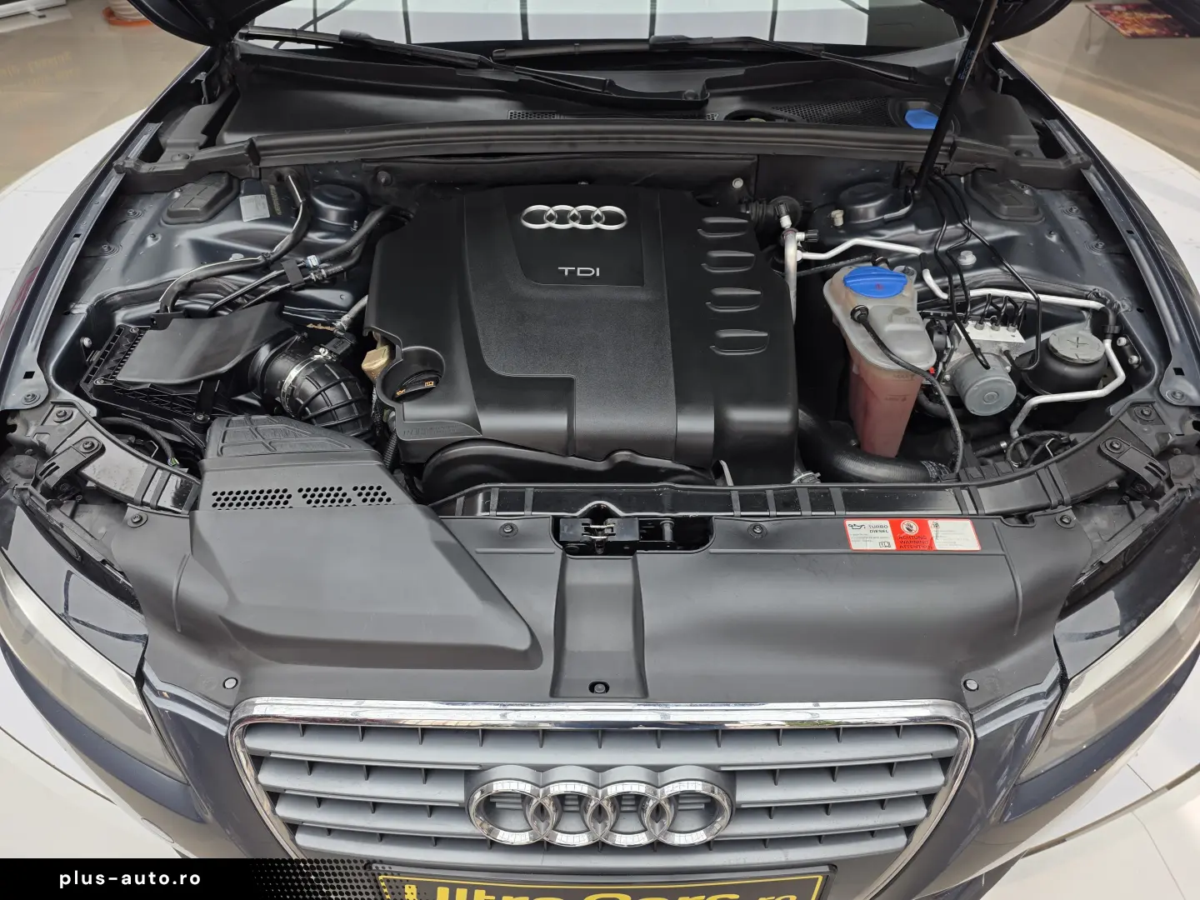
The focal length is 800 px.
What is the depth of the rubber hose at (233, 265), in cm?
125.1
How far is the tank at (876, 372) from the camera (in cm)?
119.7
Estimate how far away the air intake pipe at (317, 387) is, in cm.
108.3
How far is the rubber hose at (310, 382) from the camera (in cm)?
108.3
